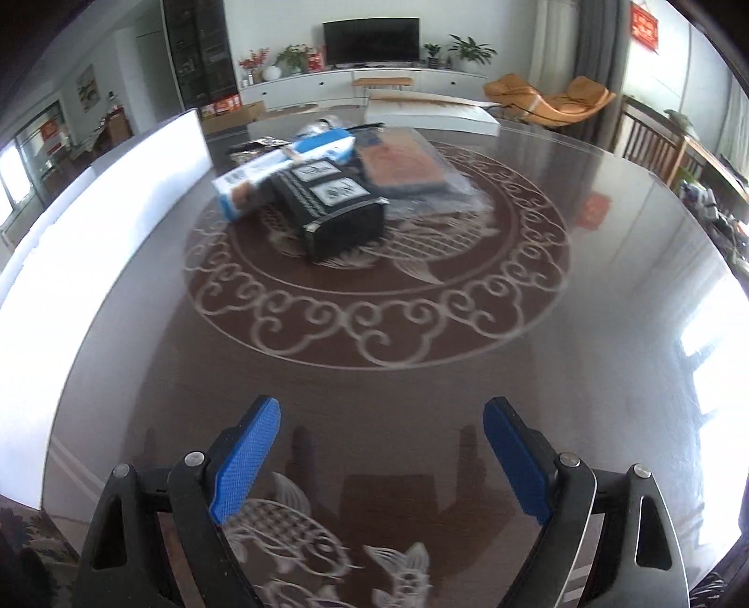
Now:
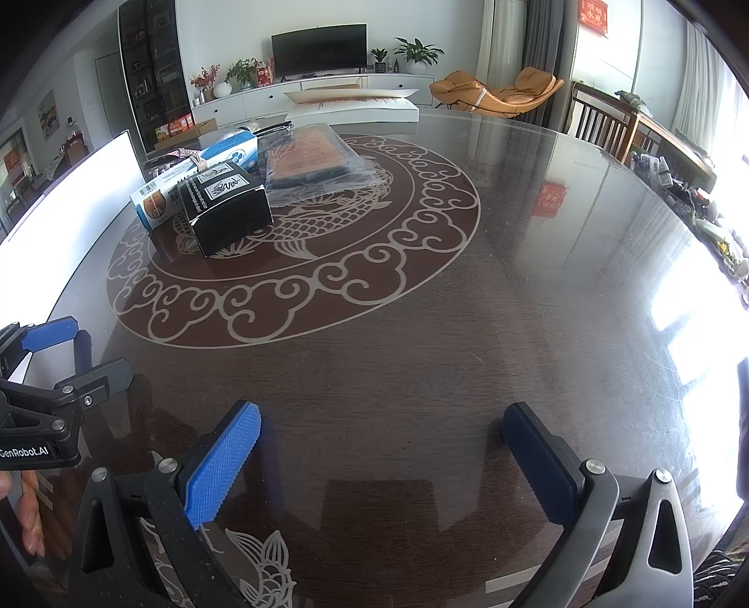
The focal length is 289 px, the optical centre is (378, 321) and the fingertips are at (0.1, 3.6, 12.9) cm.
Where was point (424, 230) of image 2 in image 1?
[531, 265]
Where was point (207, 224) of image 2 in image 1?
[325, 231]
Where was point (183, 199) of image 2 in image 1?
[274, 193]
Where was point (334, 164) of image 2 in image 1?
[437, 179]
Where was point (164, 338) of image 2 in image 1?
[278, 350]
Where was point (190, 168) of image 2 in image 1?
[283, 161]
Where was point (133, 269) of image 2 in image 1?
[218, 263]
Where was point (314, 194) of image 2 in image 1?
[422, 210]
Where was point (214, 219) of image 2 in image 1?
[333, 227]
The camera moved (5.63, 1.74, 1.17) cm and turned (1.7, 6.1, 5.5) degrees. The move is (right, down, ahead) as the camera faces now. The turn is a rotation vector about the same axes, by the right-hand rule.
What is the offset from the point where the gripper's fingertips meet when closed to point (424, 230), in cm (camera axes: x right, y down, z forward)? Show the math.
Match in image 1: (531, 265)
Lens distortion: too large to triangulate
Depth by eye ≈ 18.9 cm
Right of the camera ≈ 3.2 cm
Down from the camera ≈ -6.3 cm
From the fingertips = (right, down, depth) − fingertips = (3.2, -6.3, 18.9) − (0.1, 3.6, 12.9) = (3.1, -9.9, 6.0) cm
Would the fingertips close on that exact spot? no
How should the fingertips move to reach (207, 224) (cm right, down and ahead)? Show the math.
Match in image 1: (325, 231)
Lens distortion: too large to triangulate
Depth by eye ≈ 16.1 cm
Right of the camera ≈ -11.4 cm
Down from the camera ≈ -6.5 cm
From the fingertips = (right, down, depth) − fingertips = (-11.4, -6.5, 16.1) − (0.1, 3.6, 12.9) = (-11.5, -10.1, 3.2) cm
Would the fingertips close on that exact spot? no
